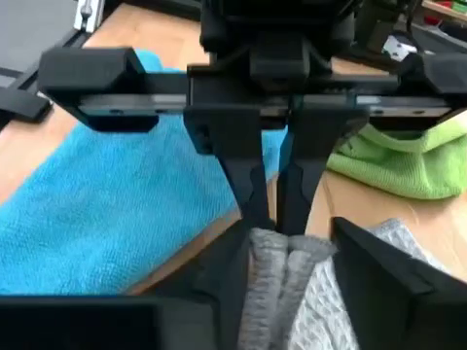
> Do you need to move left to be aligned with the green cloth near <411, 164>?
no
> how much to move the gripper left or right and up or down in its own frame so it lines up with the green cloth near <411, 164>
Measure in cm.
11.3 cm to the right and 2.5 cm down
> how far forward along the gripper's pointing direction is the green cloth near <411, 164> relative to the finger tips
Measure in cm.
14.8 cm
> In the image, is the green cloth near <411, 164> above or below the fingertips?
above
